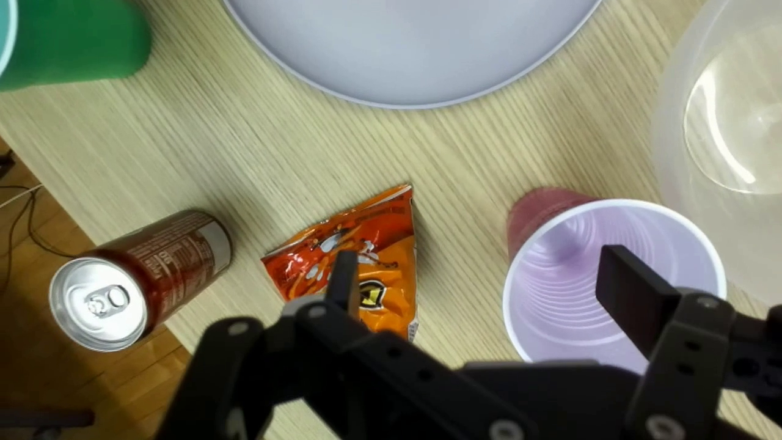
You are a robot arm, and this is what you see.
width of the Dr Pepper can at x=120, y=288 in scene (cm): 5.2
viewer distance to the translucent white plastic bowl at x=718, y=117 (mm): 281
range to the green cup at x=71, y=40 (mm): 229
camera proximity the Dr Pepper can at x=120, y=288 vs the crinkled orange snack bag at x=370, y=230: Dr Pepper can
